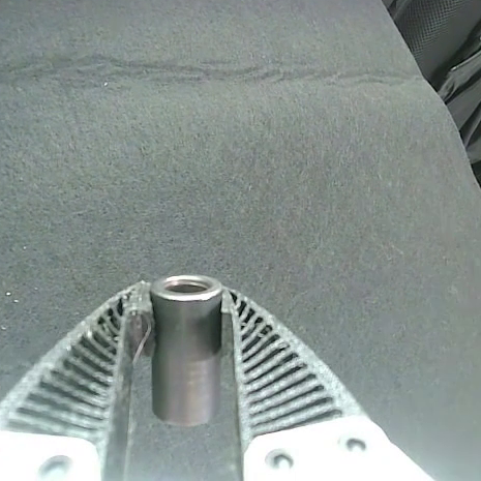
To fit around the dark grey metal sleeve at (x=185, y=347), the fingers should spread 2 centimetres.
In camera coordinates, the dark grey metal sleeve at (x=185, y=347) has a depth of 12 centimetres.
